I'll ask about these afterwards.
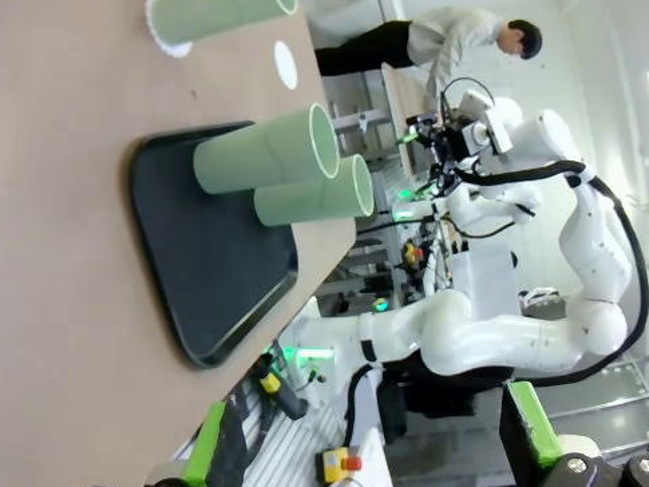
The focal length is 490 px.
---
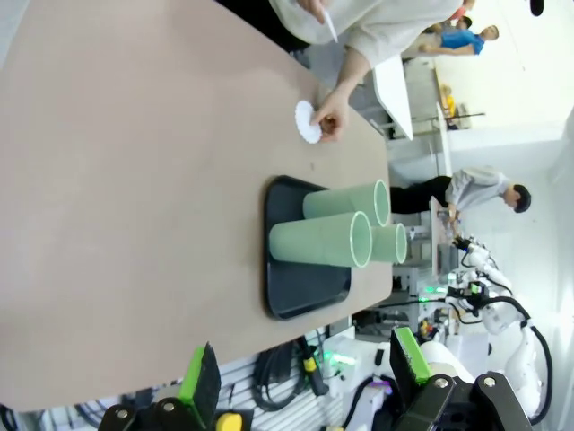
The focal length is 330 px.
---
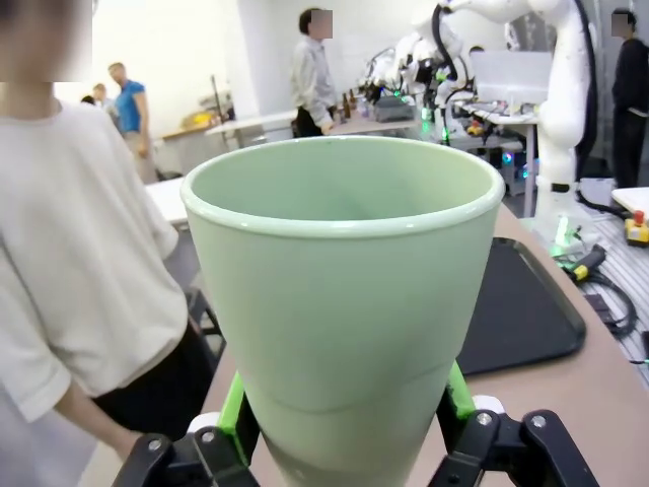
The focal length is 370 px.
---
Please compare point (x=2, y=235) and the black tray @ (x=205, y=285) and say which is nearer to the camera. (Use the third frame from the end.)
point (x=2, y=235)

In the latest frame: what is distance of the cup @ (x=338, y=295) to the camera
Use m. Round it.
Approximately 0.06 m.

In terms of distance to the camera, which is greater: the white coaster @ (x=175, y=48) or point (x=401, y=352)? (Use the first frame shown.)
The farther one is point (x=401, y=352).

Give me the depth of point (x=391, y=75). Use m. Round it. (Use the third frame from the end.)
Approximately 2.34 m.

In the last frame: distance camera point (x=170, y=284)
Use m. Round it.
Looks like 0.68 m.

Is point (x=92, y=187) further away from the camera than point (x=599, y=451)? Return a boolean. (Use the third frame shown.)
true

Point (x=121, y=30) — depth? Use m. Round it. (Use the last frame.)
Point (x=121, y=30) sits about 3.98 m away.

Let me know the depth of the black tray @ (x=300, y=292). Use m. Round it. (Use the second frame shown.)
It's 0.63 m away.

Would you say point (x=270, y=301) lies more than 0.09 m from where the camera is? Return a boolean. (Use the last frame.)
false

